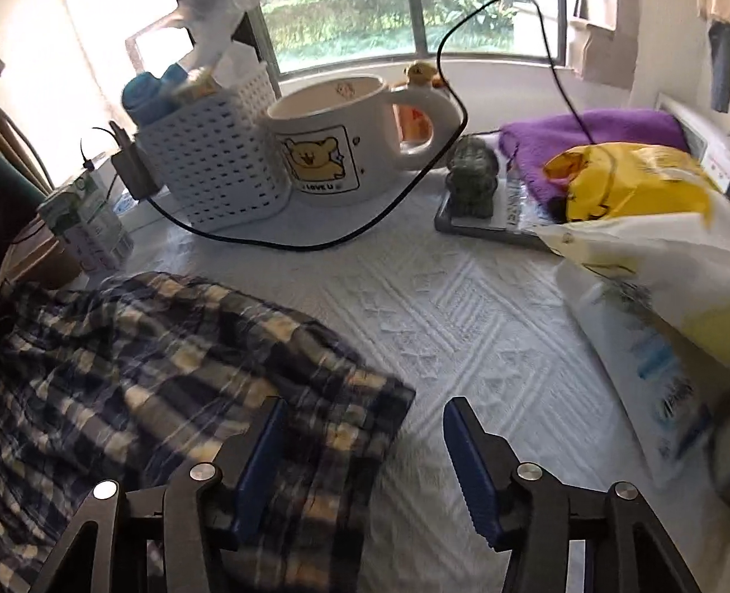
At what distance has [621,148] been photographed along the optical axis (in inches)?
5.46

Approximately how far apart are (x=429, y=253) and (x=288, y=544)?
0.170 meters

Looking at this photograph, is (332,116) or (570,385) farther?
(332,116)

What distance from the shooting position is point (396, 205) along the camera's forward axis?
0.224 metres

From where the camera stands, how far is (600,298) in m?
0.129

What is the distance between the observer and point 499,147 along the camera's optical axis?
244 mm

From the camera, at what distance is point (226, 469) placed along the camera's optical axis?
0.241 feet

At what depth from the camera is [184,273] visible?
0.809 ft

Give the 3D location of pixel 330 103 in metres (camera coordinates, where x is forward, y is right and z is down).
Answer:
(0.265, -0.030, -0.169)

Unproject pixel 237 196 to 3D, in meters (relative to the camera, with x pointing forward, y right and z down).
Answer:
(0.247, -0.098, -0.079)

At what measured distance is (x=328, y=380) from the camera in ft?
0.414

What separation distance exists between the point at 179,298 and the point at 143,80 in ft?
0.541

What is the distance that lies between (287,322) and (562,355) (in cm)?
12.8

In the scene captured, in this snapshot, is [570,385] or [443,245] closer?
[570,385]

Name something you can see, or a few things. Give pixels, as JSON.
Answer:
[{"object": "pants", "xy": [157, 360]}]

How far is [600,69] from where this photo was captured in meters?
1.125

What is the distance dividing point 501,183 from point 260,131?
0.173 m

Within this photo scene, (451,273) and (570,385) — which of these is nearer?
(570,385)
